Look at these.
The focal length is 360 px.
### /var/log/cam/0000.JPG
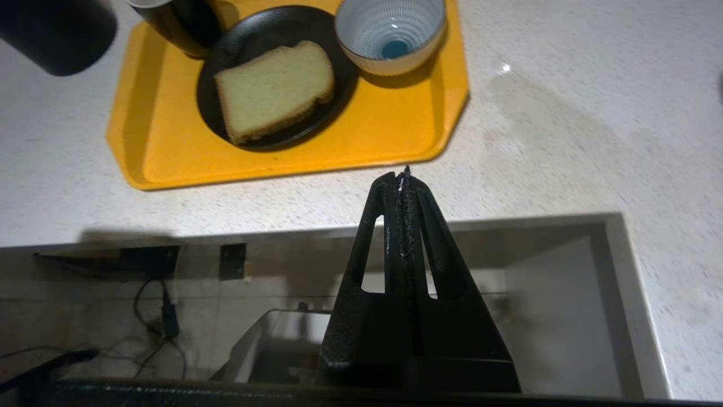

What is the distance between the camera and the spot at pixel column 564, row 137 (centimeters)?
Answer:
37.7 cm.
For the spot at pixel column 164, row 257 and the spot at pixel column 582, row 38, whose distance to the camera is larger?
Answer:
The spot at pixel column 164, row 257.
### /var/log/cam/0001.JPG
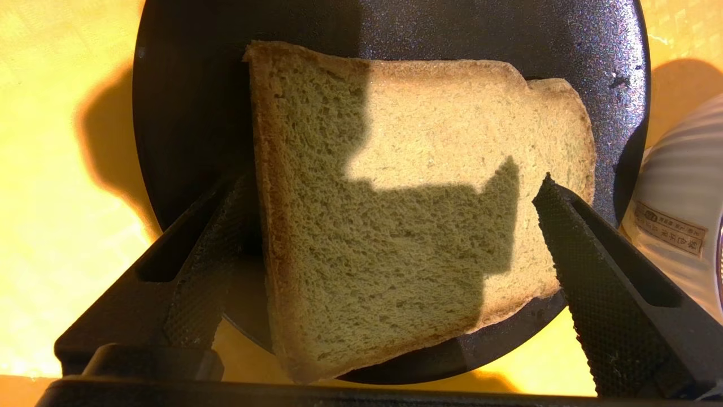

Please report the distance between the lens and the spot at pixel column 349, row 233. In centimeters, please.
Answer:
12.5 cm.
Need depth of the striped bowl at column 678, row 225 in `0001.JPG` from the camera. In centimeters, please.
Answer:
14.4 cm.
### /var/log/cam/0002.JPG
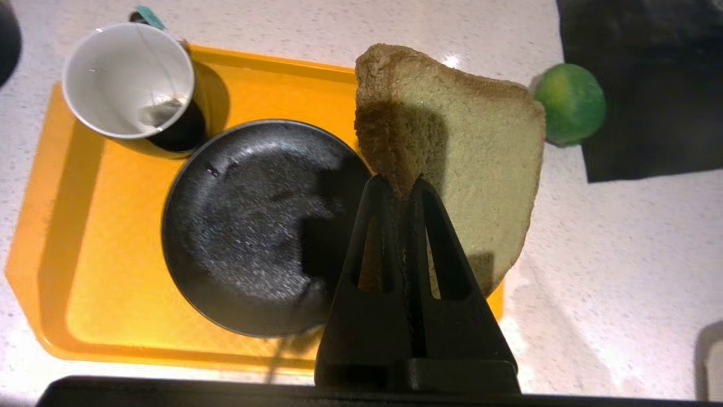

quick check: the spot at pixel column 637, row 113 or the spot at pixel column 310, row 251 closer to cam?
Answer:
The spot at pixel column 310, row 251.
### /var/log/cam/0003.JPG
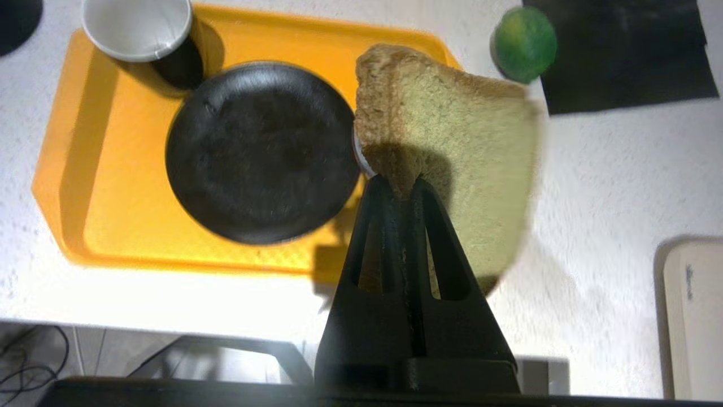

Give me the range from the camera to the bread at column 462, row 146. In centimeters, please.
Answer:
13.9 cm.
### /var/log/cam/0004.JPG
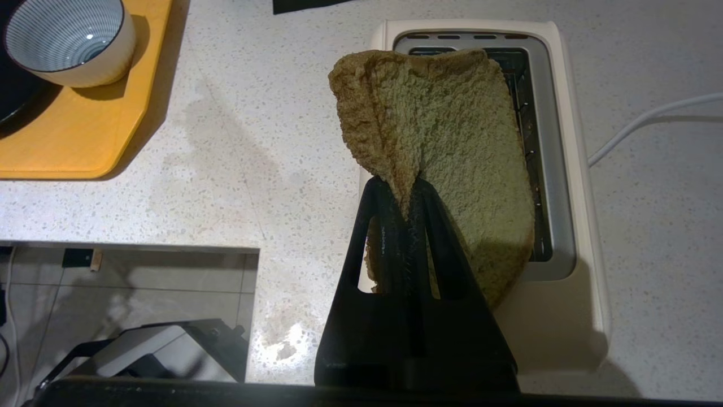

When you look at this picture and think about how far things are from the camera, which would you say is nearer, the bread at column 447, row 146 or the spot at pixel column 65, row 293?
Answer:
The bread at column 447, row 146.
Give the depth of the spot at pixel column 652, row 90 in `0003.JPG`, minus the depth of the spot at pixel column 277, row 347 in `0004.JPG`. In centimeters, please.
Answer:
11.7 cm.
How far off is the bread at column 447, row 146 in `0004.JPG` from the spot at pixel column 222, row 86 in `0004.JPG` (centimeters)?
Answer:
36.3 cm.
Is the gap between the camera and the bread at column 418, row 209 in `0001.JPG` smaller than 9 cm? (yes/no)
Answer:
No.
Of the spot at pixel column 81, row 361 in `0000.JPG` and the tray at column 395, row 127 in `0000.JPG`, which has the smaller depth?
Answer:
The tray at column 395, row 127 in `0000.JPG`.
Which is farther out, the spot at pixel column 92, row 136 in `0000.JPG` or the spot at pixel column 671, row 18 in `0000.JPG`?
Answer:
The spot at pixel column 92, row 136 in `0000.JPG`.
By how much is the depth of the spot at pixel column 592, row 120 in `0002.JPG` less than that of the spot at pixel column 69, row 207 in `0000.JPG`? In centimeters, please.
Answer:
9.9 cm.
